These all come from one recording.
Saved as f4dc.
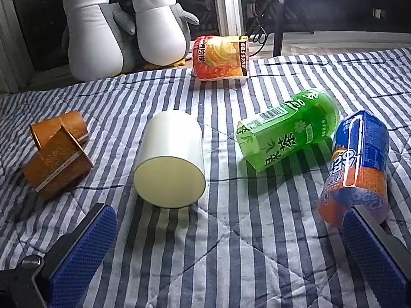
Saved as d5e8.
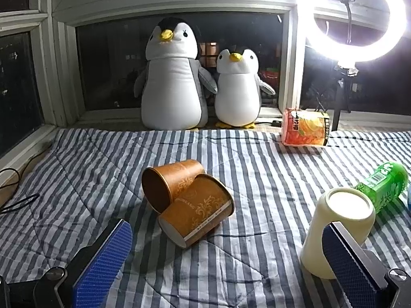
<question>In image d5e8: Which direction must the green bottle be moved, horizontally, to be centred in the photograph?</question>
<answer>Left.</answer>
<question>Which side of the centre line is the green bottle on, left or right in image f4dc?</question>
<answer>Right.</answer>
